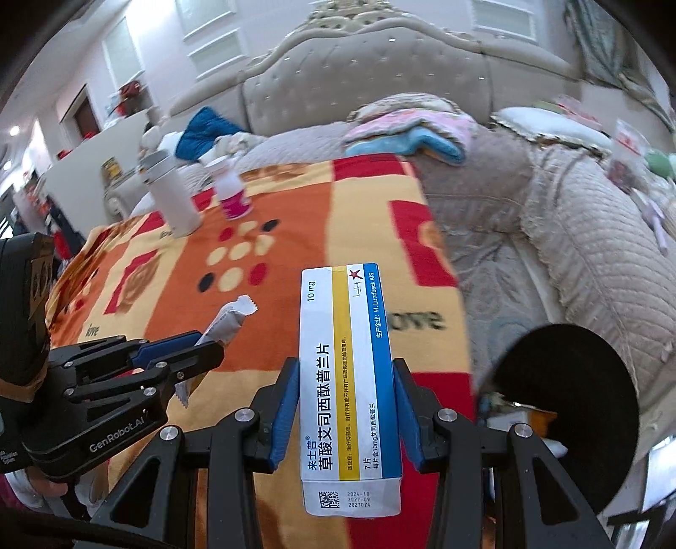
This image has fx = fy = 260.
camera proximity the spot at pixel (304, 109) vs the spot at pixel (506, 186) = spot at pixel (506, 186)
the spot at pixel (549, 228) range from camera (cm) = 68.8
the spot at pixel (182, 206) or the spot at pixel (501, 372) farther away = spot at pixel (182, 206)
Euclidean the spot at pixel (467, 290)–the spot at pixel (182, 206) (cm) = 85.5
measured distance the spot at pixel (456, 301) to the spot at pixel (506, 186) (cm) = 90.6
